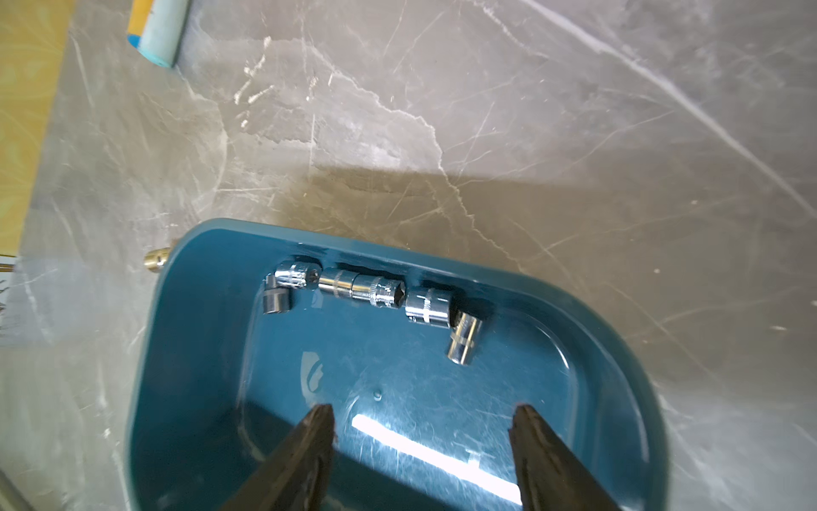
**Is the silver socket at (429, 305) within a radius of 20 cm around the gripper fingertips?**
Yes.

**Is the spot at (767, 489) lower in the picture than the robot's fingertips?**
Yes.

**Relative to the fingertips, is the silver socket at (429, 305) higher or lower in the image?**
Higher.

